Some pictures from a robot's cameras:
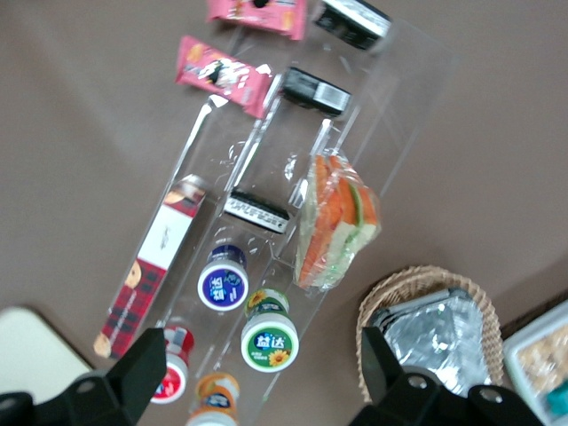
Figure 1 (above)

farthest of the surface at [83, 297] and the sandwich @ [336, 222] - The surface at [83, 297]
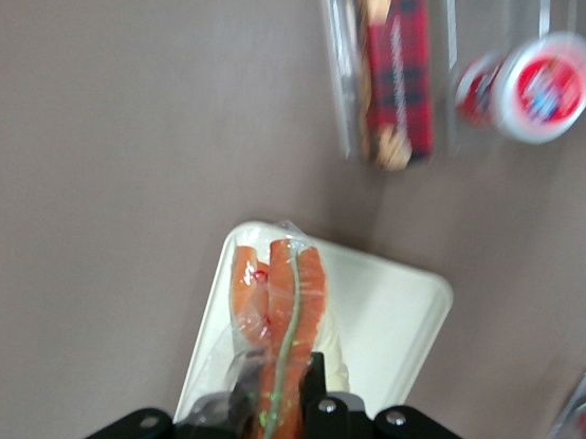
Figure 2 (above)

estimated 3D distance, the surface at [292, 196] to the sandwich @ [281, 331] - 275 millimeters
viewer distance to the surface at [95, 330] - 479 millimeters
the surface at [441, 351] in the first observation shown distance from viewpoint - 524 millimeters
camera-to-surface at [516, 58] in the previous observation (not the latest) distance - 519 millimeters
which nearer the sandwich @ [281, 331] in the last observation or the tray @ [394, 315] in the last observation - The sandwich
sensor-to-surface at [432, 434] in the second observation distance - 92 millimeters
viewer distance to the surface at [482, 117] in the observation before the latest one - 534 millimeters
